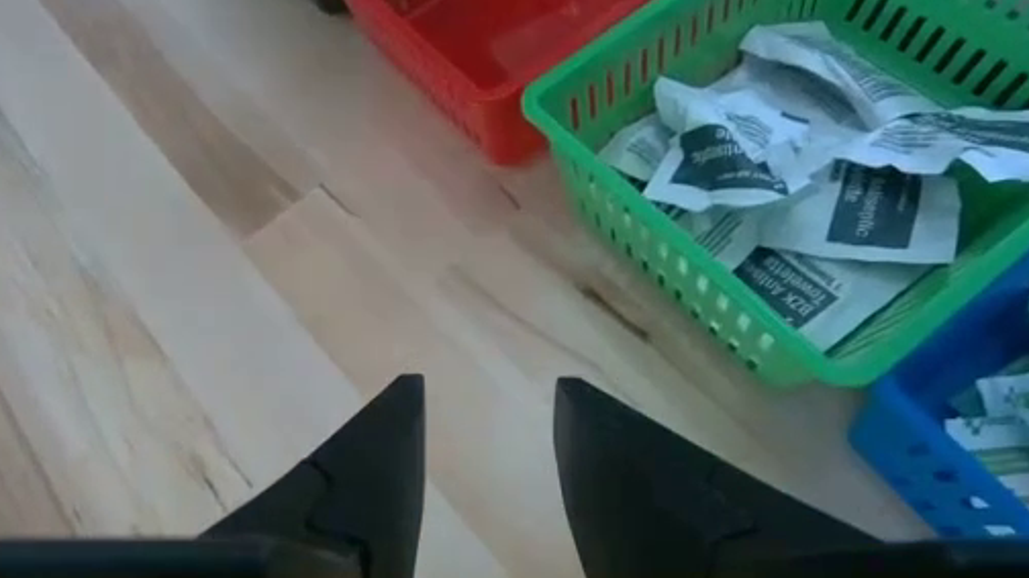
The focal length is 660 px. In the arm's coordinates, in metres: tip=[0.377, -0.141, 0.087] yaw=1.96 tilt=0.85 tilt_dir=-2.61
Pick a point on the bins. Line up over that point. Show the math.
Bins: at (729, 282)
Going straight down, the gripper lands at: (514, 501)
Offset right in the picture: about 0.054 m
Offset up in the picture: about 0.039 m
Picture right, in the arm's axes = (cos(yaw), sin(yaw)) = (cos(1.96), sin(1.96)) = (-0.379, 0.925)
Picture up, in the arm's axes = (-sin(yaw), cos(yaw)) = (-0.925, -0.379)
Move = offset right * picture right + offset up * picture up = 0.054 * (-0.379, 0.925) + 0.039 * (-0.925, -0.379) = (-0.057, 0.035) m
New position = tip + move = (0.377, -0.141) + (-0.057, 0.035) = (0.320, -0.106) m
Length of the move = sqrt((-0.057)^2 + 0.035^2) = 0.067 m
Lined up to begin with (within 0.02 m)? 0.067 >= 0.02, so no
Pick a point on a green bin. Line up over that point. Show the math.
Green bin: at (795, 164)
Going straight down, the gripper lands at: (514, 501)
Offset right in the picture: about 0.086 m
Offset up in the picture: about 0.086 m
Picture right, in the arm's axes = (cos(yaw), sin(yaw)) = (cos(1.96), sin(1.96)) = (-0.379, 0.925)
Picture up, in the arm's axes = (-sin(yaw), cos(yaw)) = (-0.925, -0.379)
Move = offset right * picture right + offset up * picture up = 0.086 * (-0.379, 0.925) + 0.086 * (-0.925, -0.379) = (-0.112, 0.047) m
New position = tip + move = (0.377, -0.141) + (-0.112, 0.047) = (0.265, -0.094) m
Length of the move = sqrt((-0.112)^2 + 0.047^2) = 0.121 m
Lined up to begin with (within 0.02 m)? 0.121 >= 0.02, so no
